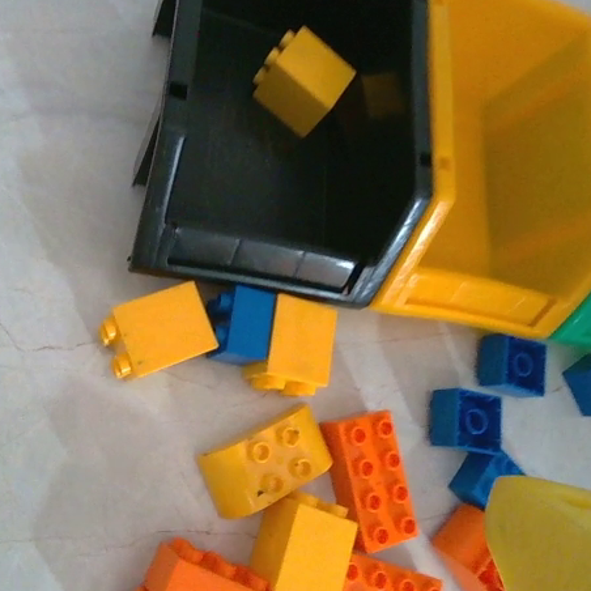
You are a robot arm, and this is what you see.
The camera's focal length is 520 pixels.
<question>Of the blue brick at x=464, y=417 and the yellow brick at x=255, y=470, which do my fingertips lie closer to? Format: JSON</question>
<answer>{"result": "yellow brick"}</answer>
<question>Depth reading at the orange brick at x=366, y=472? Answer in centimetres. Roughly is fine. Format: JSON</question>
<answer>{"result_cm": 25}</answer>
<question>What left-right shift would put the TCP in line with the orange brick at x=366, y=472? Answer in centimetres. Roughly is fine. Format: JSON Use signs: + is left.</question>
<answer>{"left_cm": -7}</answer>
